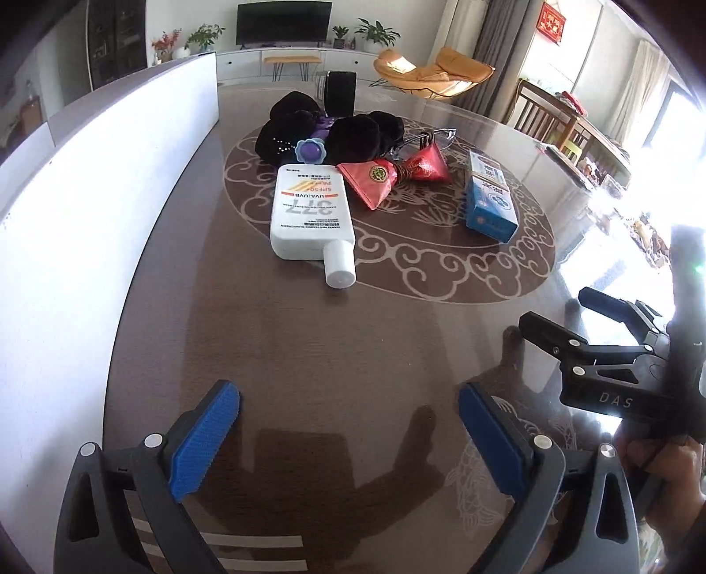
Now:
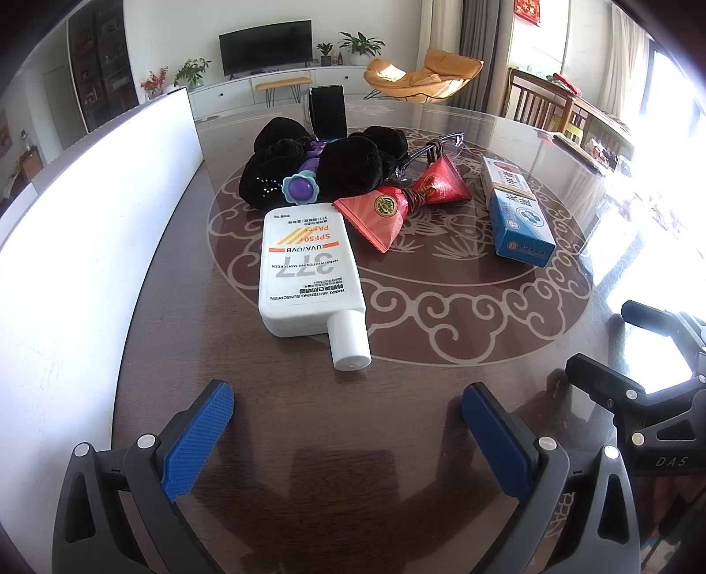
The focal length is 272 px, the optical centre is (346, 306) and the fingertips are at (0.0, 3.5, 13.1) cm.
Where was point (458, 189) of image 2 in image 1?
[441, 172]
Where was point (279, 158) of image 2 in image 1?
[294, 125]
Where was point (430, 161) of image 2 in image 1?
[421, 147]
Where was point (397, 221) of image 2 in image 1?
[386, 187]
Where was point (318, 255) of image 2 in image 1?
[320, 201]
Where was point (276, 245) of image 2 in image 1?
[287, 190]
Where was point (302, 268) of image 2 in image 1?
[307, 208]
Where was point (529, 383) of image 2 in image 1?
[483, 325]
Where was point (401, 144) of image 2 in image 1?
[398, 128]
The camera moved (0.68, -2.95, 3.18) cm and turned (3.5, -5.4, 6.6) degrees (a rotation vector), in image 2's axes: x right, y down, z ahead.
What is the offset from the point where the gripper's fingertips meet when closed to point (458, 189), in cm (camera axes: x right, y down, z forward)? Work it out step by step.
In image 1: (441, 172)
Lens distortion: too large to triangulate
Depth by eye ≈ 19.1 cm
Right of the camera ≈ 9.0 cm
Down from the camera ≈ -9.4 cm
From the fingertips = (right, down, depth) - fingertips = (9.0, -9.4, 19.1) - (0.0, 3.5, 13.1) = (9.0, -12.9, 6.0) cm
Between the fingers? no
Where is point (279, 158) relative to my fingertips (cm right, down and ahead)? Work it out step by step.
In image 1: (294, 125)
Lens distortion: too large to triangulate
Depth by eye ≈ 17.2 cm
Right of the camera ≈ -4.9 cm
Down from the camera ≈ -10.7 cm
From the fingertips = (right, down, depth) - fingertips = (-4.9, -10.7, 17.2) - (0.0, 3.5, 13.1) = (-4.9, -14.2, 4.1) cm
Between the fingers? no
